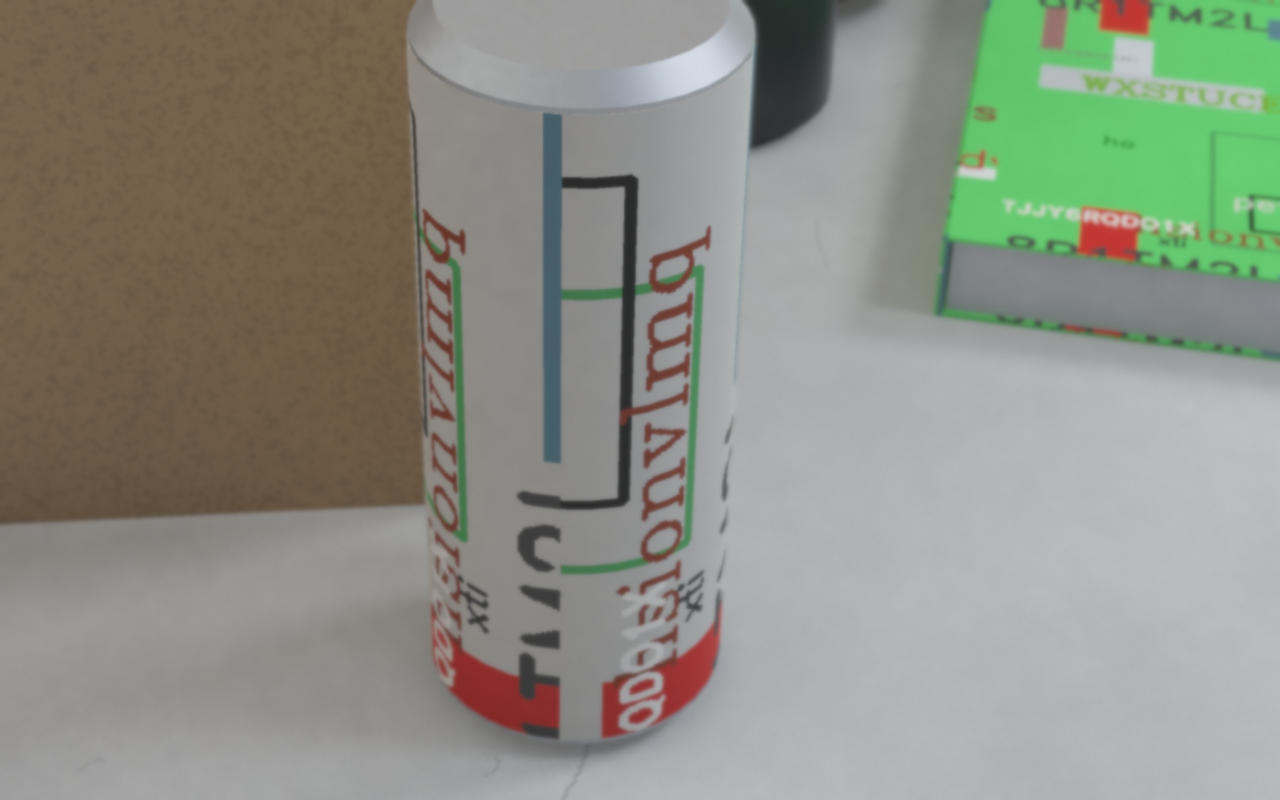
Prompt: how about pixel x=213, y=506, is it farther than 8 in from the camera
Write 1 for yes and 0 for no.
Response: 1

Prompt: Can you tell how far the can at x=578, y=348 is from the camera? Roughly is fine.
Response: The can at x=578, y=348 lies at roughly 14 in from the camera.

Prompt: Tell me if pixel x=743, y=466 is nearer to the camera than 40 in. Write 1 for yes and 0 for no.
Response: 1

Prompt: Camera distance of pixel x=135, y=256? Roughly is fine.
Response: Looking through the camera, pixel x=135, y=256 is about 16 in away.

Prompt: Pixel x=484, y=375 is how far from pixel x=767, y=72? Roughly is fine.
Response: The distance from pixel x=767, y=72 to pixel x=484, y=375 is 9 in.

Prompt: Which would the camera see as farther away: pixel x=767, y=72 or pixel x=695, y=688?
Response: Of pixel x=767, y=72 and pixel x=695, y=688, the one sitting further away is pixel x=767, y=72.

